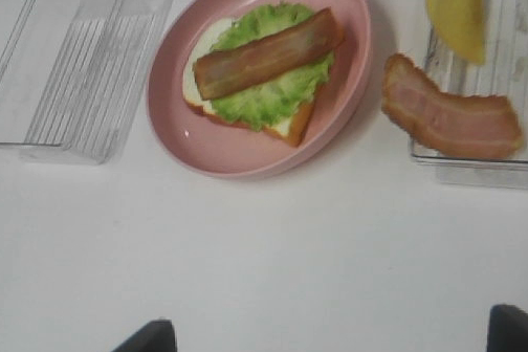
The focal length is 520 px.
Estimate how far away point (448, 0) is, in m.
0.356
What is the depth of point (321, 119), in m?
0.408
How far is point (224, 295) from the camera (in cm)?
39.3
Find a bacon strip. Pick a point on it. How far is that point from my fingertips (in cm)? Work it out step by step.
Where the fingertips would meet: at (323, 349), depth ≈ 12.0 cm
Bacon strip: at (223, 72), depth ≈ 42.9 cm
Ahead = object depth − fingertip depth = 42.9 − 12.0 = 30.9 cm
Right of the fingertips ≈ -8.1 cm
Down from the fingertips ≈ -14.6 cm
Straight-line distance = √(ahead² + right² + down²) = √(30.9² + (-8.1)² + (-14.6)²) = 35.1 cm
